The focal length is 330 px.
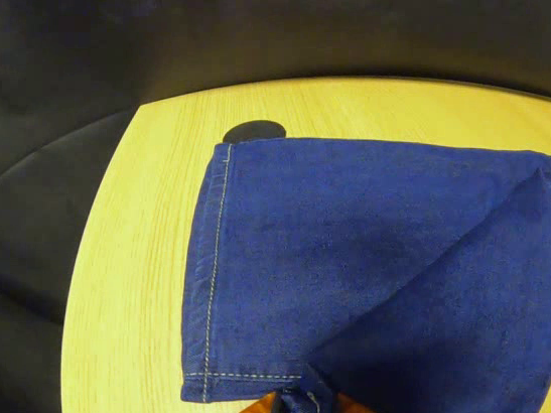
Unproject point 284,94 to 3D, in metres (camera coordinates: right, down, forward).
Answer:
(0.007, -0.146, 0.347)

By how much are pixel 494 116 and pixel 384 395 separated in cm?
36.1

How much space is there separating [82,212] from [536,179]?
0.552m

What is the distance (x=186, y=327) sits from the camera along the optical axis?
0.158 metres

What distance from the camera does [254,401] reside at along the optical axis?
0.126m

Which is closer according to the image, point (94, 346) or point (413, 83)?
point (94, 346)

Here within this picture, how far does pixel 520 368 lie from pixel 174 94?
0.439m

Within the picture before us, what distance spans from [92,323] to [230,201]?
13.1 cm

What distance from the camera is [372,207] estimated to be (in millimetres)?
207

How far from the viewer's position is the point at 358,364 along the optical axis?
13.0 cm

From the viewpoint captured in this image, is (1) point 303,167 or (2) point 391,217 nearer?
(2) point 391,217

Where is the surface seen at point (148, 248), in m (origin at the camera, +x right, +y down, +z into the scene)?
(-0.086, 0.028, 0.205)

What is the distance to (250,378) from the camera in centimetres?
13.4

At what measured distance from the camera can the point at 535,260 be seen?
15.1 cm

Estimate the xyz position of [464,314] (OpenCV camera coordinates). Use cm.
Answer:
(9.9, 6.1, 13.8)

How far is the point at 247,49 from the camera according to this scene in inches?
12.85

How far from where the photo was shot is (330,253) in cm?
18.4

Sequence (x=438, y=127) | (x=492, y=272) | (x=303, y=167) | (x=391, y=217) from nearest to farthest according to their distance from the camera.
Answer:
(x=492, y=272) → (x=391, y=217) → (x=303, y=167) → (x=438, y=127)

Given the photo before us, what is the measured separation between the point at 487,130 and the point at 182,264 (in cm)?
32.3

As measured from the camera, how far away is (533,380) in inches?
4.04

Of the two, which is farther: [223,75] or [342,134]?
[223,75]

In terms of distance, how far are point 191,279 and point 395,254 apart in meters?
0.122

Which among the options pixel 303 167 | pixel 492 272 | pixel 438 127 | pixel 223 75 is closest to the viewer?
pixel 492 272
